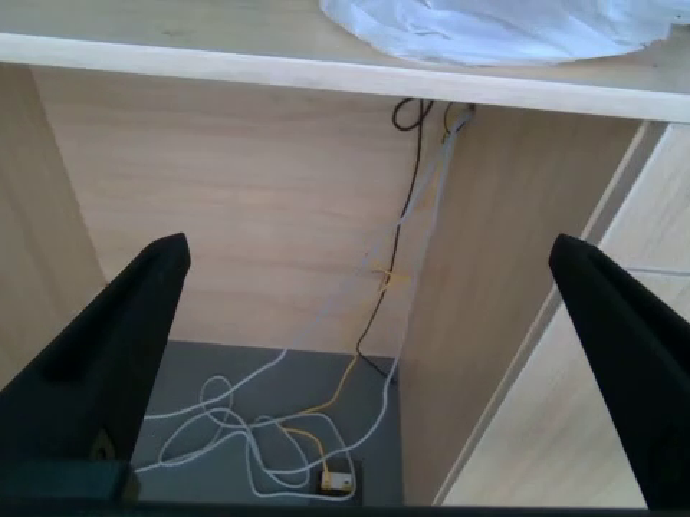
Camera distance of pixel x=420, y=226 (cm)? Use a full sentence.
The distance between the lens and pixel x=420, y=226 is 102.0 cm.
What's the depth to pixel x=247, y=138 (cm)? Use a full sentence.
The camera sees pixel x=247, y=138 at a depth of 92.0 cm.
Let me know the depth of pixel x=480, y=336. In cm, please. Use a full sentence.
Along the camera's viewing axis, pixel x=480, y=336 is 67.4 cm out.
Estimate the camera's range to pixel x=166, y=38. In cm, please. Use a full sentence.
Pixel x=166, y=38 is at a depth of 29.9 cm.
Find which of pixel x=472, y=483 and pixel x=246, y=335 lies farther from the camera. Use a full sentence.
Between pixel x=472, y=483 and pixel x=246, y=335, the greater distance from the camera belongs to pixel x=246, y=335.
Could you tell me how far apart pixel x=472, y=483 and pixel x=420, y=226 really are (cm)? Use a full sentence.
The distance separating pixel x=472, y=483 and pixel x=420, y=226 is roughly 50.8 cm.
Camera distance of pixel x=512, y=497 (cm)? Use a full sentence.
Judging by eye, pixel x=512, y=497 is 75.7 cm from the camera.
